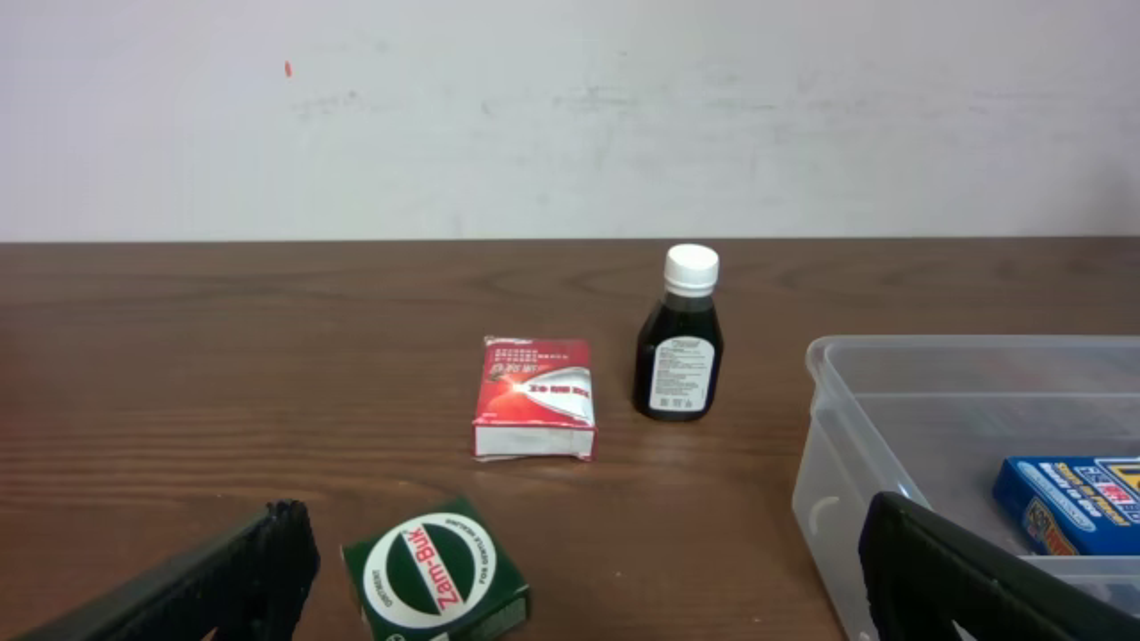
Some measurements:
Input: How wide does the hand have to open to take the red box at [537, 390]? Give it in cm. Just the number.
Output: 6.6
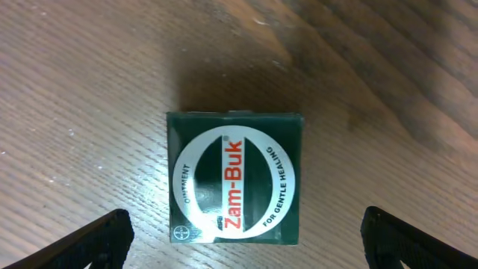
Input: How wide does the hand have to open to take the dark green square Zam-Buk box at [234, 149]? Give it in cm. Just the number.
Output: 5.9
